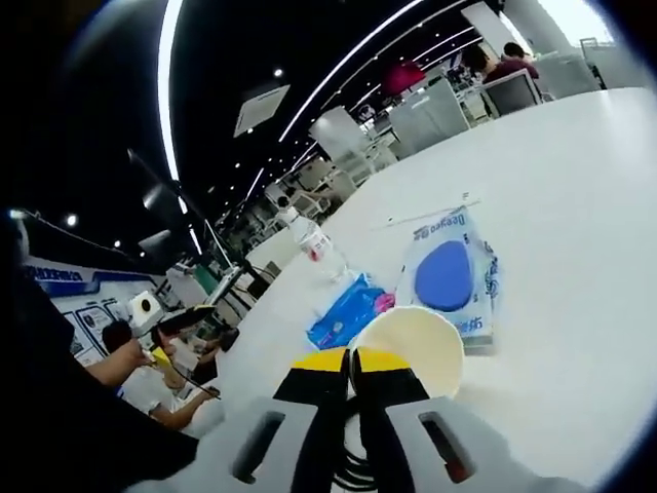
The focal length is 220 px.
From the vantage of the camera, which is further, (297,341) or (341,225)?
(341,225)

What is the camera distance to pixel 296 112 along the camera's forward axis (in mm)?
4326

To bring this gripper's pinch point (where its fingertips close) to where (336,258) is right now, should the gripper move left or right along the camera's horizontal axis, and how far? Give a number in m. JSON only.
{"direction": "left", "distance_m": 0.036}

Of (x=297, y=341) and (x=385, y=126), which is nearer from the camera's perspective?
(x=297, y=341)

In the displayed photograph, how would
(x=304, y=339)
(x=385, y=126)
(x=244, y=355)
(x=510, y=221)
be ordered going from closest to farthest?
(x=510, y=221), (x=304, y=339), (x=244, y=355), (x=385, y=126)

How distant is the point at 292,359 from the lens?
0.347m

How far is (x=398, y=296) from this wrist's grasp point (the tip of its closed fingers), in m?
0.157

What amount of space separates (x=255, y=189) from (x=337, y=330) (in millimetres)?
5769

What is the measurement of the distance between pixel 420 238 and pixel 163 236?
1961 millimetres

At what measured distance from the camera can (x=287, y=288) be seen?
66.8cm

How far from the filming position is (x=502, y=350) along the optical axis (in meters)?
0.144

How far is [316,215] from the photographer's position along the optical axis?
168.50 inches

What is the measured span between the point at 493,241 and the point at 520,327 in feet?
0.448

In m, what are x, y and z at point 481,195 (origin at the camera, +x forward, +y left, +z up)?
(0.341, -0.249, 0.102)

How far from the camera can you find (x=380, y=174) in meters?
1.112

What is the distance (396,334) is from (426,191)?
0.485 meters

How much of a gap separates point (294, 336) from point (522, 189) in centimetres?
50.8

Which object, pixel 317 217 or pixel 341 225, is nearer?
pixel 341 225

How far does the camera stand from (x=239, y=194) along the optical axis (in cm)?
512.1

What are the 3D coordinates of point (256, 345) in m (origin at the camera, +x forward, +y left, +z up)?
(0.487, 0.239, -0.247)

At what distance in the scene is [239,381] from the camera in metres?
0.393

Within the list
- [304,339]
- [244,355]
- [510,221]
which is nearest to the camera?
[510,221]

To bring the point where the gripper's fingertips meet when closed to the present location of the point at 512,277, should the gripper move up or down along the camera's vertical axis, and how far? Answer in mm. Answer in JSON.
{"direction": "up", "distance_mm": 25}

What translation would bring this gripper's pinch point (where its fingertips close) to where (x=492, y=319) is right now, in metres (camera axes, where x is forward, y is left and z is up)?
(0.048, -0.133, -0.015)

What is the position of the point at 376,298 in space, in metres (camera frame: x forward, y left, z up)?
(0.310, -0.040, -0.070)

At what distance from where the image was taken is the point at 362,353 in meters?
0.104

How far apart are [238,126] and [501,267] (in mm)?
3990
